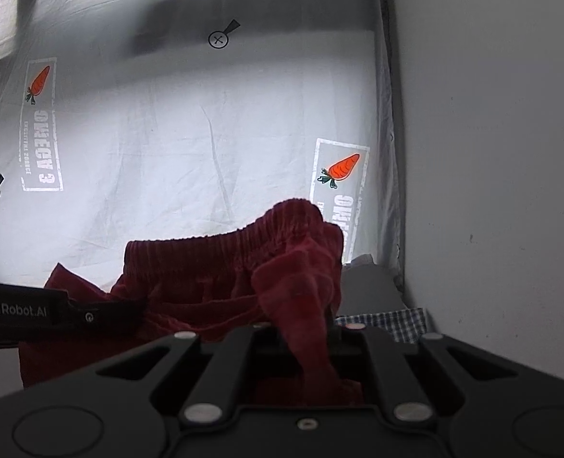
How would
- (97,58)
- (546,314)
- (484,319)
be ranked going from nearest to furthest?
(546,314), (484,319), (97,58)

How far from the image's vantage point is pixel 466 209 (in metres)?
0.301

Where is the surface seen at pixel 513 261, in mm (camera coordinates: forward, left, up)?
(227, -172, -26)

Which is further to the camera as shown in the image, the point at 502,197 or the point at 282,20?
the point at 282,20

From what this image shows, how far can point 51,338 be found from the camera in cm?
14.3

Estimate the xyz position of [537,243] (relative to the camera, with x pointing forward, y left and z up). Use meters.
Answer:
(0.194, -0.169, -0.011)

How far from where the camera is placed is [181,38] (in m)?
0.448

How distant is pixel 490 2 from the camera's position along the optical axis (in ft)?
0.633

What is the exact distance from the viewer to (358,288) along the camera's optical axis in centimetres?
52.7

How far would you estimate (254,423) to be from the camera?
0.055 m

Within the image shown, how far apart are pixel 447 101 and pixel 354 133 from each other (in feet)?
0.691

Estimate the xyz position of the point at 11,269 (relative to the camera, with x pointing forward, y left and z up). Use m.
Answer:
(0.586, 0.569, -0.087)

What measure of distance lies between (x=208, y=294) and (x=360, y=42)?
43.6cm

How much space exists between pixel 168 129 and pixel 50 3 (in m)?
0.325

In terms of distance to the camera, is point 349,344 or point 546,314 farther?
point 546,314

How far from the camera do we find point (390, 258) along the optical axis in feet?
1.793

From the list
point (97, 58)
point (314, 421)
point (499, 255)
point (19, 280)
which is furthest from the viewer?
point (19, 280)

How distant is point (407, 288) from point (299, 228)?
41.5 cm

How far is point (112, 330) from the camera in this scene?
0.159m

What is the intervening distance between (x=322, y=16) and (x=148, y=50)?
0.256 m

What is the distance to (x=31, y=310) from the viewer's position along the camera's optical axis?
13.4 centimetres

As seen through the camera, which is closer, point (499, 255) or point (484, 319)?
point (499, 255)

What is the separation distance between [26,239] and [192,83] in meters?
0.429
